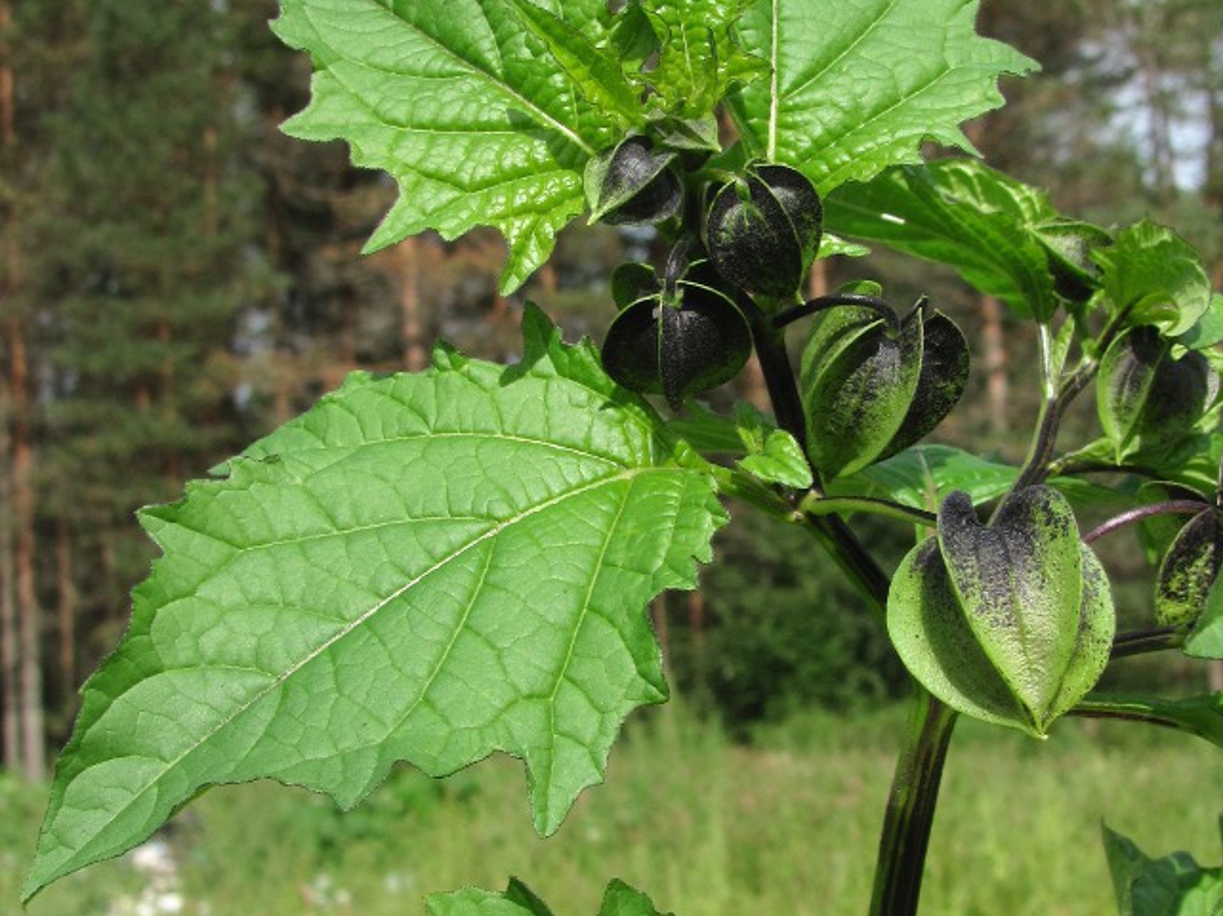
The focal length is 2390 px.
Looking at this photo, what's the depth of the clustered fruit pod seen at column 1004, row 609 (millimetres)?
290 millimetres

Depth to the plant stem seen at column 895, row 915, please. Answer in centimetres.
33.6 centimetres

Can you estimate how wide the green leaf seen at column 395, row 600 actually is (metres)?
0.057 metres

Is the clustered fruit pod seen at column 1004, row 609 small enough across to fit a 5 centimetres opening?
yes

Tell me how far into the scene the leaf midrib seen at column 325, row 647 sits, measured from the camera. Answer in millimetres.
282 millimetres

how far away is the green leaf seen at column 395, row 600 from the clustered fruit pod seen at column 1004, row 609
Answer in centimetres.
7.4 centimetres

